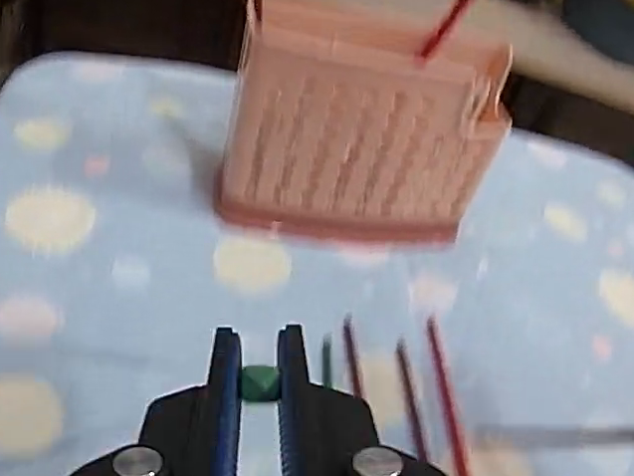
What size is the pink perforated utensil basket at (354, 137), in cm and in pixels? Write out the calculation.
Actual size ≈ 15.6 cm
Edge pixels: (350, 239), (388, 16)
Apparent size = √((388 - 350)² + (239 - 16)²) = 226 px
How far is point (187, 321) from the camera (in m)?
0.353
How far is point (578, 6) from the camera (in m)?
0.817
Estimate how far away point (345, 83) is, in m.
0.350
